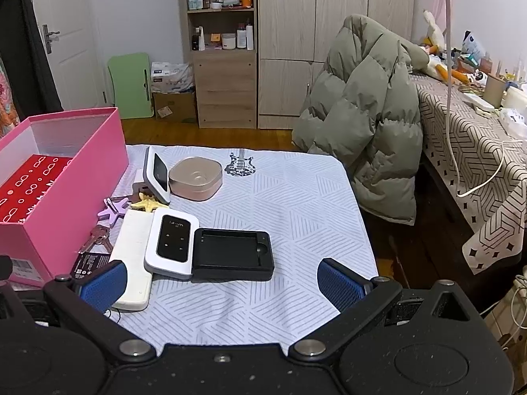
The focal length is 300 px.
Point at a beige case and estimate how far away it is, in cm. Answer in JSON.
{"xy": [196, 178], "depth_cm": 42.8}
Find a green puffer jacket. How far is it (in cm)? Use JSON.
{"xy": [365, 119], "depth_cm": 81.2}
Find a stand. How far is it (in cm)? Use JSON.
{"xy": [158, 174], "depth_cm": 42.2}
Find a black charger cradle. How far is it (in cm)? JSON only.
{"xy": [233, 254], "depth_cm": 32.5}
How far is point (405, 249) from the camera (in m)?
0.984
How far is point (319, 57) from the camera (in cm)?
180.6
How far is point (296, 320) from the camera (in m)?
0.271
